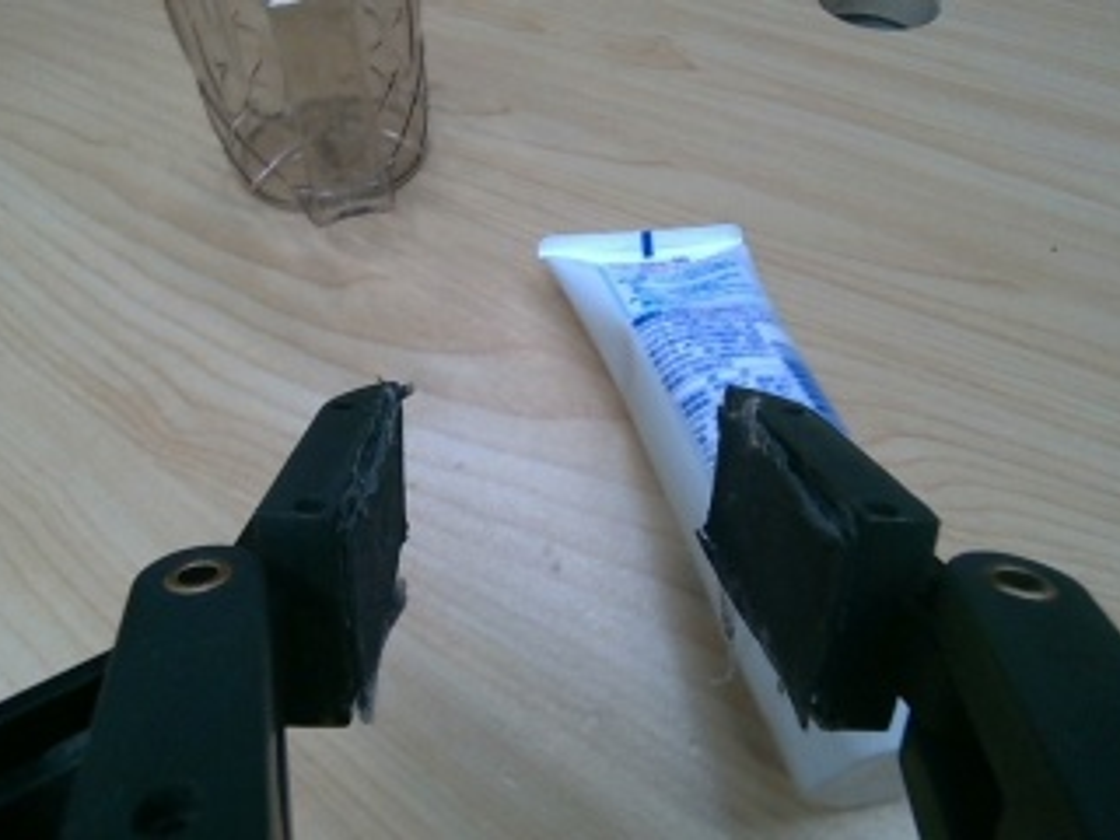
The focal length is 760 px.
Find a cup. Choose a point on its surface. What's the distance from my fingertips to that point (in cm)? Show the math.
Where the fingertips would meet: at (559, 464), depth ≈ 11.2 cm
Cup: at (306, 64), depth ≈ 20.6 cm
Ahead = object depth - fingertip depth = 20.6 - 11.2 = 9.4 cm
Right of the fingertips ≈ -6.1 cm
Down from the fingertips ≈ -10.3 cm
Distance = √(ahead² + right² + down²) = √(9.4² + (-6.1)² + (-10.3)²) = 15.2 cm
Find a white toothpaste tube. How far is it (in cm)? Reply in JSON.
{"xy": [673, 306], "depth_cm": 18.3}
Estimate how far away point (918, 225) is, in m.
0.24
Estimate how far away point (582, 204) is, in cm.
25.1
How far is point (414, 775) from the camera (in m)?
0.15
